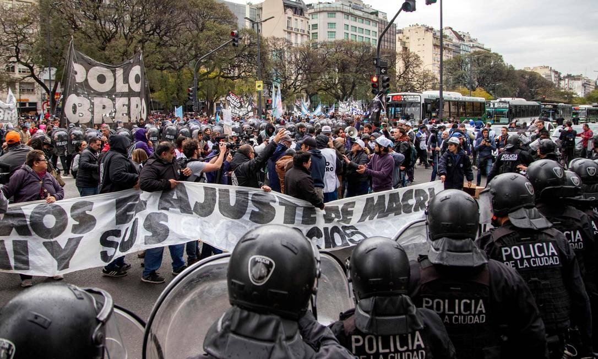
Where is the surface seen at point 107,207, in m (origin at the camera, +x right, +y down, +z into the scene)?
(-2.29, 0.34, 5.85)

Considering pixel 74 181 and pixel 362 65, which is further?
pixel 362 65

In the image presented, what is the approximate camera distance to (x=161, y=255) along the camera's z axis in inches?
240

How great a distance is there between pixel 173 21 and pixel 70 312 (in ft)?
123

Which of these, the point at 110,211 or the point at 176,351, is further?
the point at 110,211

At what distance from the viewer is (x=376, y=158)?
848cm

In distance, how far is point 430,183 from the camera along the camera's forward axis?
7160mm

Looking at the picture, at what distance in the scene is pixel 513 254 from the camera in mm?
2969

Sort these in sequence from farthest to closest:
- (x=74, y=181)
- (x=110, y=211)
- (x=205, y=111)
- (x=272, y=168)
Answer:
1. (x=205, y=111)
2. (x=74, y=181)
3. (x=272, y=168)
4. (x=110, y=211)

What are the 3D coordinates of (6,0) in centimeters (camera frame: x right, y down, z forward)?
(-3158, -1934, 5288)

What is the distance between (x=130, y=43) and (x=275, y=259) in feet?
112

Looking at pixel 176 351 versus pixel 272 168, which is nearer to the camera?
pixel 176 351

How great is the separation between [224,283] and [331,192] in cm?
581

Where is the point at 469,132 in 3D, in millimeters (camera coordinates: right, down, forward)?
(6444, -1780, 18531)

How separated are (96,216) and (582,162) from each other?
5223mm

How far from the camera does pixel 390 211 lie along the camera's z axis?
6.72 meters

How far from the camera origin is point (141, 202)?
19.7 ft

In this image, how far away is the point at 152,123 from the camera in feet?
80.5

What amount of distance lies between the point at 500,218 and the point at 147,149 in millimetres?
7855

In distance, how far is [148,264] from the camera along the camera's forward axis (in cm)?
606

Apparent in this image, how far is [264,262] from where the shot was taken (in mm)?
1714

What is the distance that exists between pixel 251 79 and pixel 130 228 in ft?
127

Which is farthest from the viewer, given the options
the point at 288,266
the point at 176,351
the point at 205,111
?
the point at 205,111
